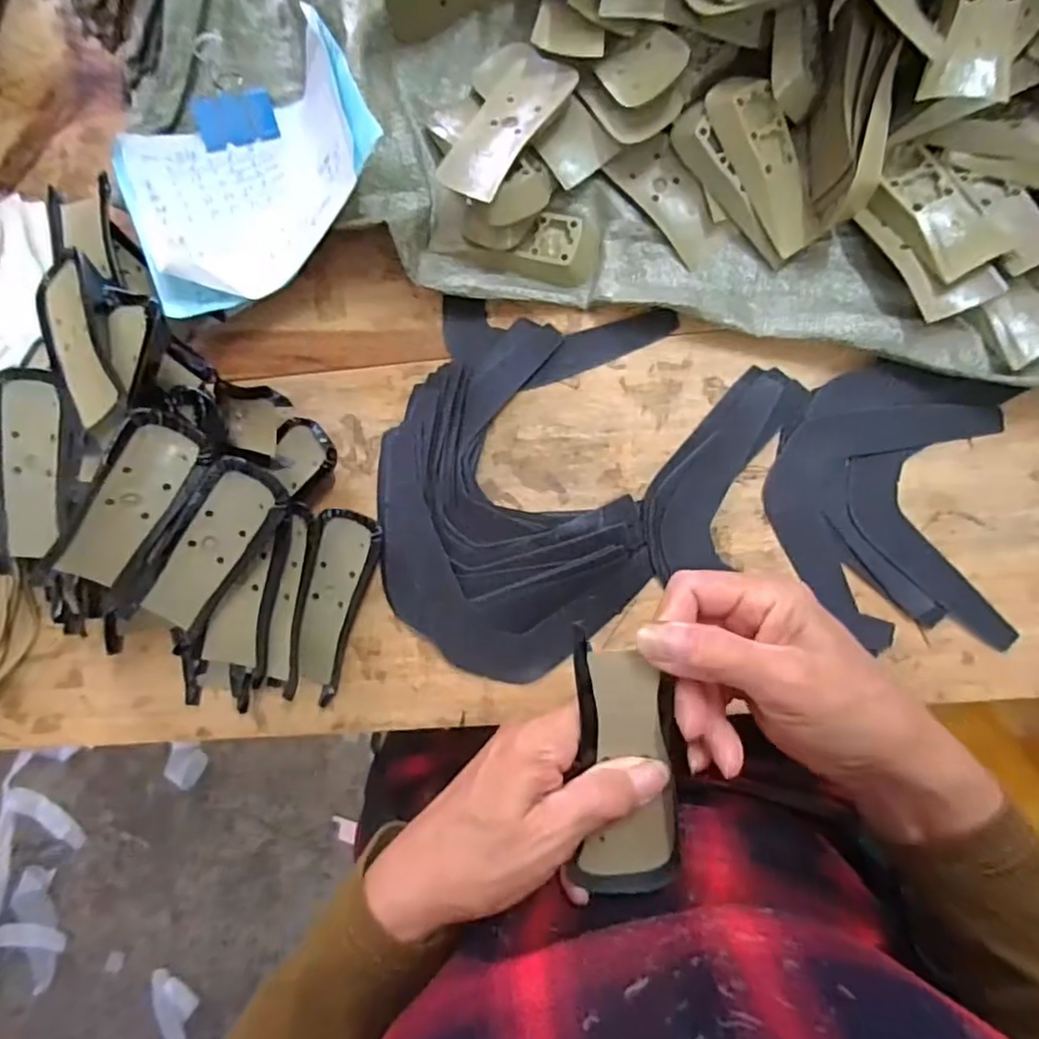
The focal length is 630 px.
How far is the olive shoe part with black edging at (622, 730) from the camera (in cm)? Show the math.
Opposite edges: (630, 649), (623, 894)
Physical size ≈ 11.1 cm
Size in pixels = √((630 − 623)² + (894 − 649)²) = 245 px
Distance = focal length × physical size / size in pixels = 630 × 11.1 / 245 = 28.5 cm
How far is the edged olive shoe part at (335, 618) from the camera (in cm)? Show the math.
Opposite edges: (355, 511), (318, 705)
Physical size ≈ 12.3 cm
Size in pixels = √((355 − 318)² + (705 − 511)²) = 197 px
Distance = focal length × physical size / size in pixels = 630 × 12.3 / 197 = 39.3 cm
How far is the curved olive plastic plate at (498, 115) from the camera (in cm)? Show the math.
Opposite edges: (554, 59), (455, 192)
Physical size ≈ 10.2 cm
Size in pixels = √((554 − 455)² + (192 − 59)²) = 166 px
Distance = focal length × physical size / size in pixels = 630 × 10.2 / 166 = 38.7 cm
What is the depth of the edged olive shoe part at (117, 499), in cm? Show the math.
Opposite edges: (175, 418), (91, 583)
Physical size ≈ 9.9 cm
Size in pixels = √((175 − 91)² + (583 − 418)²) = 185 px
Distance = focal length × physical size / size in pixels = 630 × 9.9 / 185 = 33.7 cm
